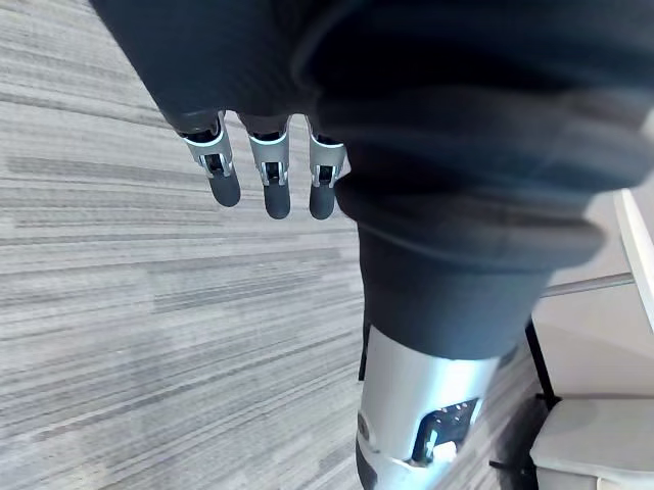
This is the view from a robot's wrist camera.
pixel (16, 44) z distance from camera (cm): 45.4
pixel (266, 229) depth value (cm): 68.0
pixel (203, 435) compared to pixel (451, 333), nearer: pixel (451, 333)
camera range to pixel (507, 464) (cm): 107.9
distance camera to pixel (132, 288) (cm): 49.5
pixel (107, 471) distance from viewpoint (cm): 43.0
